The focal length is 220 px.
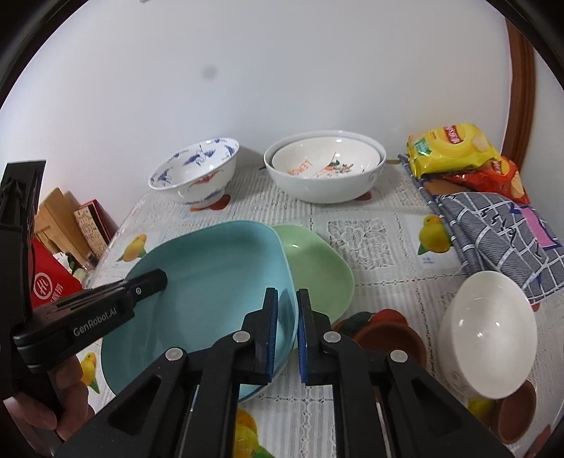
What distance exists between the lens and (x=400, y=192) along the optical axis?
0.331 m

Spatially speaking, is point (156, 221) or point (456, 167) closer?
point (456, 167)

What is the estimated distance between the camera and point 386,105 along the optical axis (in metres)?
0.343

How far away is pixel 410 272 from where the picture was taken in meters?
0.227

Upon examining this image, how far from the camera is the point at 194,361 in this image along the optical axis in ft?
0.214

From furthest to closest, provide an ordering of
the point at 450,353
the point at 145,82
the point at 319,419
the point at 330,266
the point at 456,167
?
the point at 145,82 → the point at 456,167 → the point at 330,266 → the point at 319,419 → the point at 450,353

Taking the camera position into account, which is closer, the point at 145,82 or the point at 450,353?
the point at 450,353

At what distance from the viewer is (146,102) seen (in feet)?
1.132

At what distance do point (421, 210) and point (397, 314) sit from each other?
185 millimetres

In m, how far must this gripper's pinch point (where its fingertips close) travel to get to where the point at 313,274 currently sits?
0.107

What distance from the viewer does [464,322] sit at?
13.5 centimetres

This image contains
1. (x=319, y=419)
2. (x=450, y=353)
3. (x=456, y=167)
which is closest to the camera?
(x=450, y=353)

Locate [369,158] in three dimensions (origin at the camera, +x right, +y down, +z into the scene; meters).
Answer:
(0.142, -0.139, 0.333)

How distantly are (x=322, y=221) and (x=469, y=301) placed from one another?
0.708ft

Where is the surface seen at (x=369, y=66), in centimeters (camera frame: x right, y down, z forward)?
(15.7, -33.0, 29.1)

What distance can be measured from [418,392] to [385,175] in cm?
39.3

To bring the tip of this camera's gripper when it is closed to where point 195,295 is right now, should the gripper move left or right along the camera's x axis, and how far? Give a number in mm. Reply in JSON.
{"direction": "left", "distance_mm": 78}

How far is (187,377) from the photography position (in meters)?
0.060

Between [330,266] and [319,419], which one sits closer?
[319,419]

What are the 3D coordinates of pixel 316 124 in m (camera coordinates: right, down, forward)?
(0.059, -0.233, 0.391)

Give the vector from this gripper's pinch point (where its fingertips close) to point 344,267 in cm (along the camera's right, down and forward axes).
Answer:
(5.7, -0.9, 8.5)

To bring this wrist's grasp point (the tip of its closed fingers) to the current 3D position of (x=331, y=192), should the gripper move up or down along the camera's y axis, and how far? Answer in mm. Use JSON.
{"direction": "up", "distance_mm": 101}

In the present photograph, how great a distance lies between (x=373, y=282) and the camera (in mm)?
228

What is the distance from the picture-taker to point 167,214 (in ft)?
1.272

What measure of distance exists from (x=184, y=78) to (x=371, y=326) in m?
0.519

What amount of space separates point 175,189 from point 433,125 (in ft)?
1.733

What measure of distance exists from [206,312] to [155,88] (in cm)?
48.0
